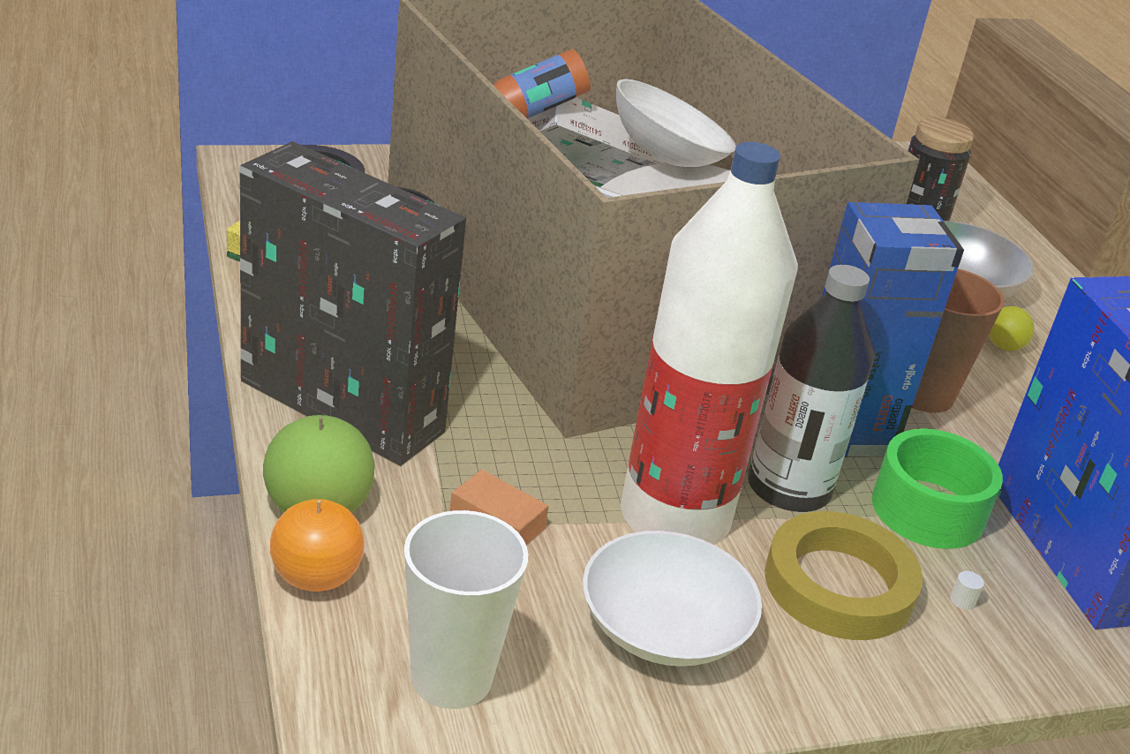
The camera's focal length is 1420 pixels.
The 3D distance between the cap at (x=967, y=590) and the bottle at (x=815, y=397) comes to 18.0 centimetres.
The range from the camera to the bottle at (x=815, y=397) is 106.3 centimetres.
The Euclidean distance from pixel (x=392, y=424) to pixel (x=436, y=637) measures 25.7 centimetres.
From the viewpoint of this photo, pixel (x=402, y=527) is 105.2 centimetres away.
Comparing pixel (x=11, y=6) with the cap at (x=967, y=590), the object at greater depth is pixel (x=11, y=6).
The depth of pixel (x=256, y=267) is 109.9 centimetres.
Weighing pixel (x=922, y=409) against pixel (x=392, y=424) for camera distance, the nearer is pixel (x=392, y=424).
